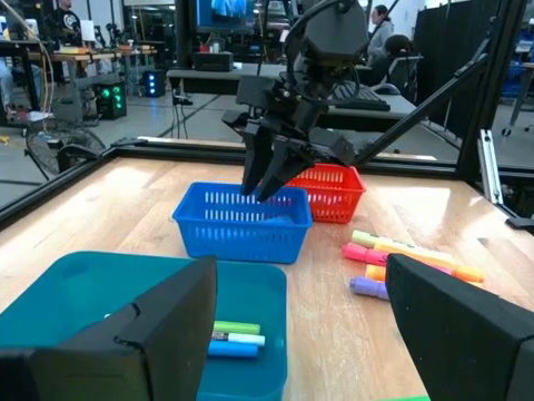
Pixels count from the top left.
left/right distance from the fingertips to the blue marker @ (221, 349)
Roughly is fine.
Answer: Left by 46 mm.
How far is the teal bin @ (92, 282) from where the fingertips are? Roughly is fine.
Answer: Approx. 265 mm.
